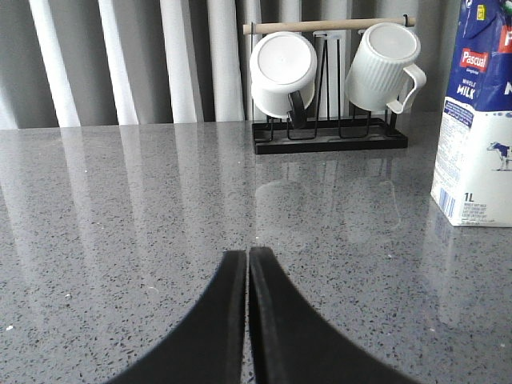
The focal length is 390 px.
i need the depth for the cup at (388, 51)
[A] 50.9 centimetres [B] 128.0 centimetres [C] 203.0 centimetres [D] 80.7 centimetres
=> [A] 50.9 centimetres
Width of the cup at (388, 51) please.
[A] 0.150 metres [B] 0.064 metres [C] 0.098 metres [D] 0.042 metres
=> [C] 0.098 metres
